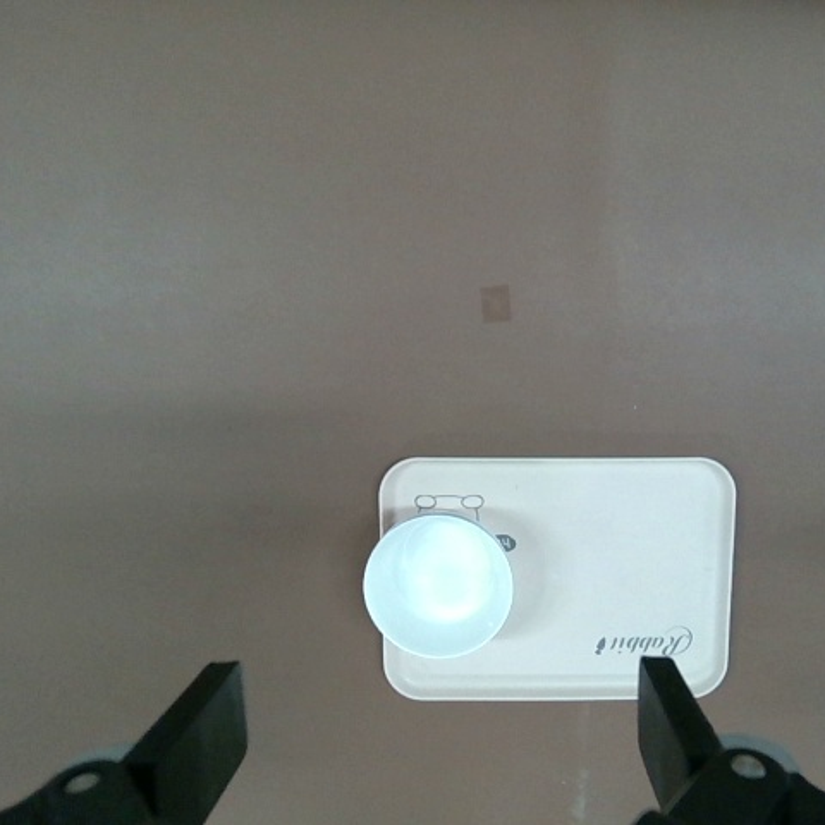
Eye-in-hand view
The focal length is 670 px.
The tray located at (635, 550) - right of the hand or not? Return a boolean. true
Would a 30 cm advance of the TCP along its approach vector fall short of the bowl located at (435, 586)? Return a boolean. true
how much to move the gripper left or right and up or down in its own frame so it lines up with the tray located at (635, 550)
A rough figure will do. Aligning the claw with the tray located at (635, 550) in the gripper's own frame takes 0.14 m to the right and 0.09 m down.
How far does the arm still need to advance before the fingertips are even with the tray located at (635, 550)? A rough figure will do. Approx. 0.41 m.
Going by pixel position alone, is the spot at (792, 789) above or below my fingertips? The spot at (792, 789) appears below the fingertips in the picture.
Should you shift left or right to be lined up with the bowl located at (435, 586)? The answer is left.
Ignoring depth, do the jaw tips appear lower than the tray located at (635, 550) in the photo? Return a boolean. True.
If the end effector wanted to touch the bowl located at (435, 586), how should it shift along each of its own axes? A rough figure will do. Move 0.03 m to the left, 0.12 m down and 0.40 m forward.
